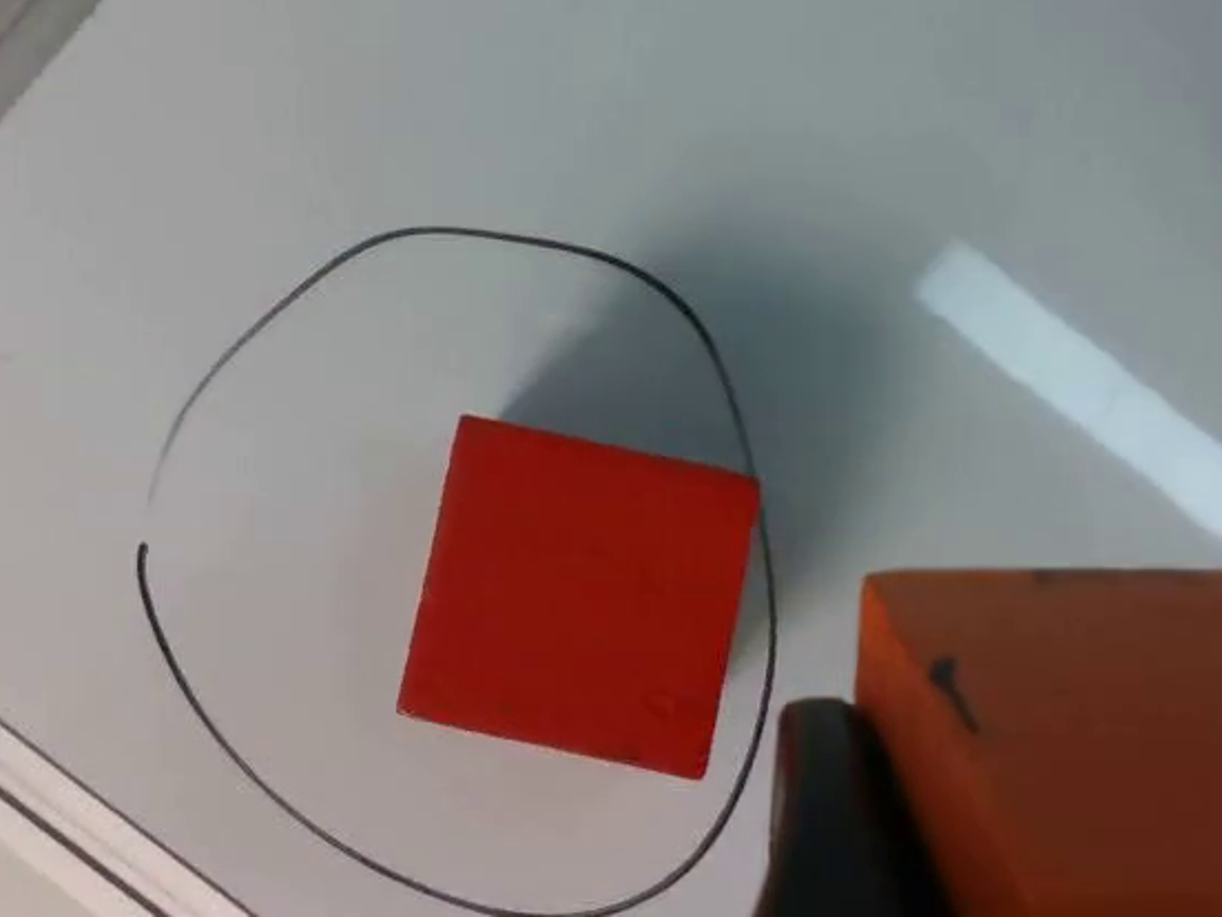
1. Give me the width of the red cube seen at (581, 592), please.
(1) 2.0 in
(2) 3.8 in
1
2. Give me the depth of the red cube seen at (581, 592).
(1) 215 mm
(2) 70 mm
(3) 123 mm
1
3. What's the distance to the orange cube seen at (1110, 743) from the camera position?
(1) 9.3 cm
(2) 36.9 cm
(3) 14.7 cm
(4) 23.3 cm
1
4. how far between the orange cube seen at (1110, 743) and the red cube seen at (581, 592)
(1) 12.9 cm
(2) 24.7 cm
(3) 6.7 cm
1
